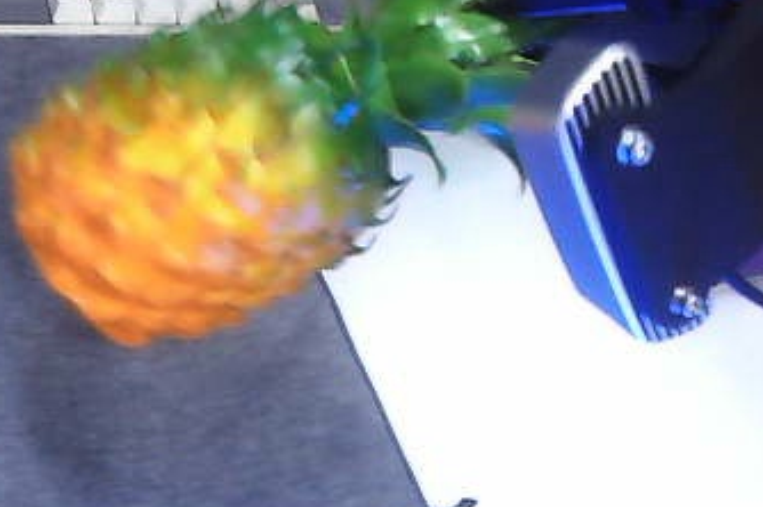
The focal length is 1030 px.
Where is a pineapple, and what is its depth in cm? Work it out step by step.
Pixel: (211, 170)
Edges: (36, 262), (500, 20)
Size in pixels = √((500 - 36)² + (262 - 20)²) = 523 px
Physical size ≈ 16.4 cm
Distance = focal length × physical size / size in pixels = 1030 × 16.4 / 523 = 32.3 cm
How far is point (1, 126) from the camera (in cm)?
49.7
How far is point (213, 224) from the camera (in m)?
0.31
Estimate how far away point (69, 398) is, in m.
0.42
